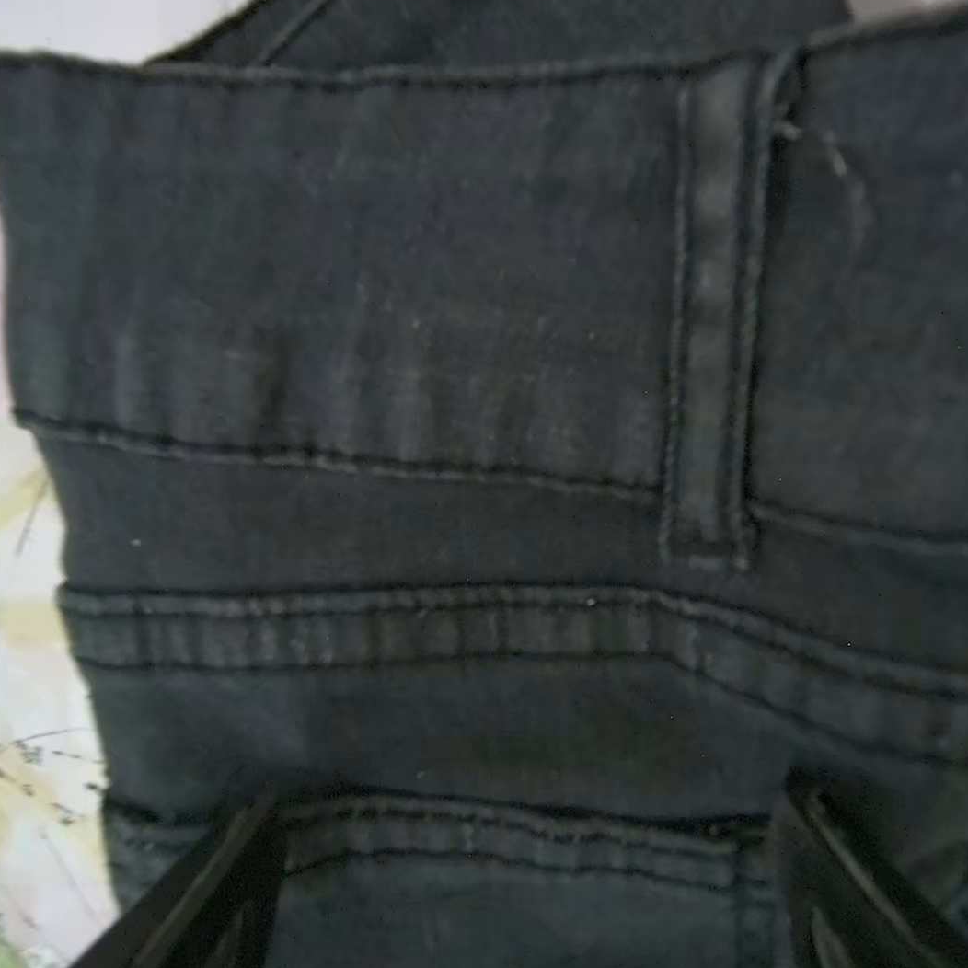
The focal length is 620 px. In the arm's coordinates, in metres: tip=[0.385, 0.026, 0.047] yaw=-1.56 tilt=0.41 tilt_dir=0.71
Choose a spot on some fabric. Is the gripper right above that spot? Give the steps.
Fabric: at (566, 398)
Spot straight below the gripper: (545, 795)
Offset right in the picture ≈ 0.004 m
Offset up in the picture ≈ 0.062 m
Picture right, in the arm's axes = (cos(yaw), sin(yaw)) = (cos(-1.56), sin(-1.56)) = (0.011, -1.000)
Picture up, in the arm's axes = (-sin(yaw), cos(yaw)) = (1.000, 0.011)
Move = offset right * picture right + offset up * picture up = 0.004 * (0.011, -1.000) + 0.062 * (1.000, 0.011) = (0.062, -0.003) m
Goal = tip + move = (0.385, 0.026) + (0.062, -0.003) = (0.447, 0.023) m
Length of the move = sqrt(0.062^2 + (-0.003)^2) = 0.062 m
Lined up (within 0.02 m)? 0.062 >= 0.02, so no
